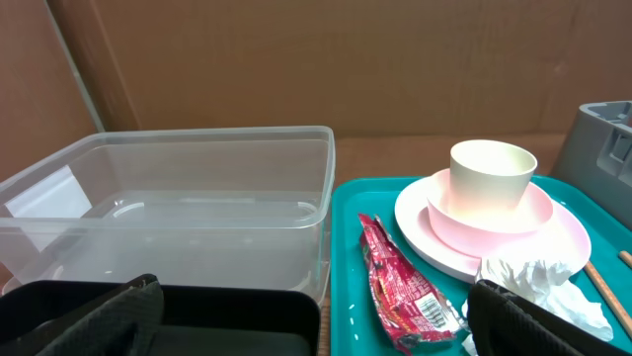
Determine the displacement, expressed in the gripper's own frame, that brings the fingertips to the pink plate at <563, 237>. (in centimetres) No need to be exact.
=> right: 24 centimetres / down: 12 centimetres / forward: 18 centimetres
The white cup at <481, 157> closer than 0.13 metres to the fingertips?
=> no
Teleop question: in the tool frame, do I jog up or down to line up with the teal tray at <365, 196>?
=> down
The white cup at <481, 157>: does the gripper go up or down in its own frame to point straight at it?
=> down
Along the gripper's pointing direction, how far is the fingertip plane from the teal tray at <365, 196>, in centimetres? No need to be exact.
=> around 30 centimetres
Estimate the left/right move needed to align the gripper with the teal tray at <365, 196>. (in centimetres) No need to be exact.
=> right: 6 centimetres
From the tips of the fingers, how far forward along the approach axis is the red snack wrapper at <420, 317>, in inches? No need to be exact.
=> around 4 inches
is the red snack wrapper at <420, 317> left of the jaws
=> no
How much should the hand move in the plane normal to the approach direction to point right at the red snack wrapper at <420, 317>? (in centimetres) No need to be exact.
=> right: 8 centimetres / down: 14 centimetres
